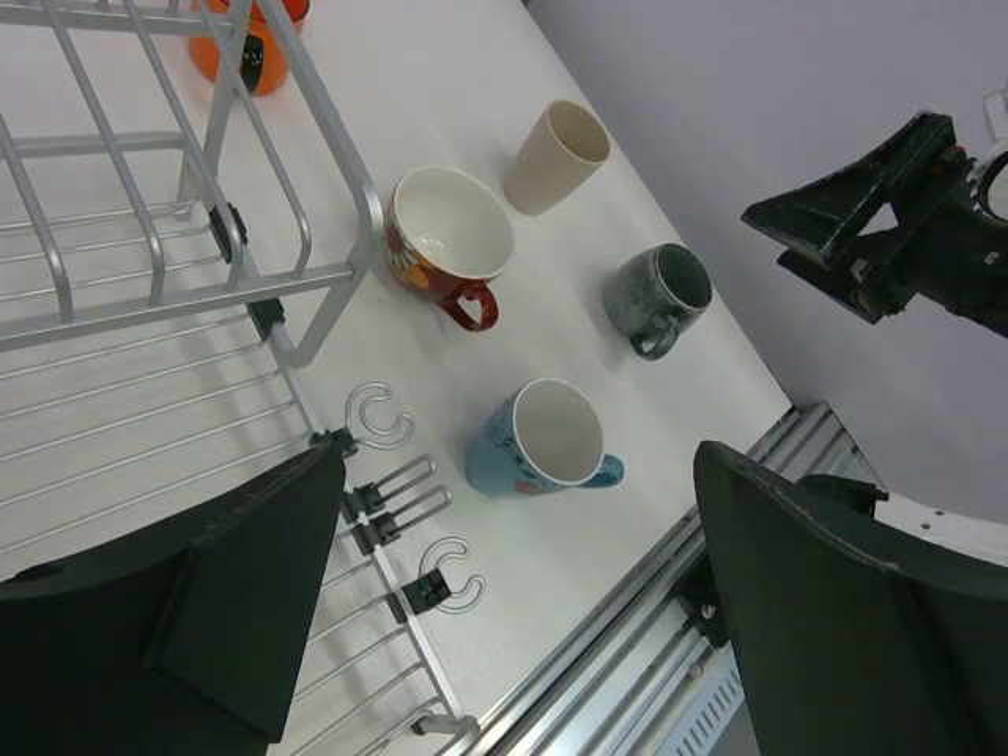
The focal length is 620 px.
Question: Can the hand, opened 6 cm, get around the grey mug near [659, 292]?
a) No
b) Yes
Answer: a

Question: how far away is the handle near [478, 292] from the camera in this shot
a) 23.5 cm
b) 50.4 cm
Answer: b

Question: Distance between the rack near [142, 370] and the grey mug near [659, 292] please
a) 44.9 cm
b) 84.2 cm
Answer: a

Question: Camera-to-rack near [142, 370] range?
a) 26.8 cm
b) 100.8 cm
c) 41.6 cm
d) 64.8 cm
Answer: c

